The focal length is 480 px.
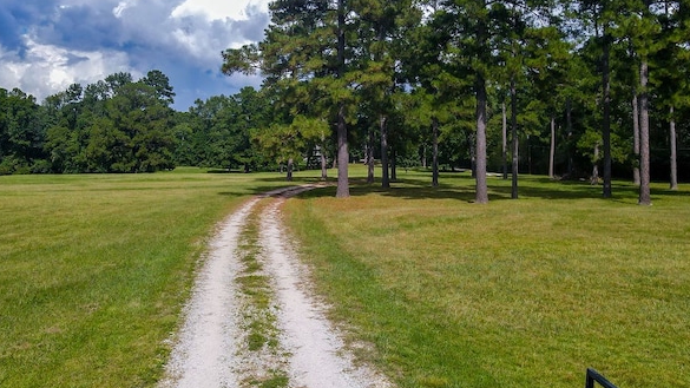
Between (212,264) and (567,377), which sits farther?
(212,264)

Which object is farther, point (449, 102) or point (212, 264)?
point (449, 102)

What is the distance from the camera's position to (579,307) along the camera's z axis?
896 cm

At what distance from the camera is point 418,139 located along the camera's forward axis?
1630 inches

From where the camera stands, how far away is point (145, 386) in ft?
18.9

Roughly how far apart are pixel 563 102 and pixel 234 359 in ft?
172

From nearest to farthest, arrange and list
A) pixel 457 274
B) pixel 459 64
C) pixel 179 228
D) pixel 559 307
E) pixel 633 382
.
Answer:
pixel 633 382
pixel 559 307
pixel 457 274
pixel 179 228
pixel 459 64

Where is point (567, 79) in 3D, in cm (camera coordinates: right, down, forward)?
(1143, -587, 2514)

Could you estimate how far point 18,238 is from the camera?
16375 millimetres

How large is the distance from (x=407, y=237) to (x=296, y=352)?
10.1 m

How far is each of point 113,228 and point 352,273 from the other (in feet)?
37.8

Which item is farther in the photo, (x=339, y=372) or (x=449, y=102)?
(x=449, y=102)

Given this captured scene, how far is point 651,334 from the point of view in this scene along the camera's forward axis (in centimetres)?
765

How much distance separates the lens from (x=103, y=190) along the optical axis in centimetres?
3937

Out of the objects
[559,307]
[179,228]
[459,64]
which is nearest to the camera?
[559,307]

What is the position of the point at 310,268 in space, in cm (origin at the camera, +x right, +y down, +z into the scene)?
(-85, 185, 1203)

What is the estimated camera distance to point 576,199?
28.3 metres

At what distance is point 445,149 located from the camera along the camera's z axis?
71987mm

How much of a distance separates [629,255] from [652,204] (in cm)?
1452

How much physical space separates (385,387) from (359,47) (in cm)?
2763

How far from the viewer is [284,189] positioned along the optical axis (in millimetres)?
39173

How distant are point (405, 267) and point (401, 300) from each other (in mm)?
2755

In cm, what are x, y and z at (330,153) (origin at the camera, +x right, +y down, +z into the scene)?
(-229, -644, 7792)
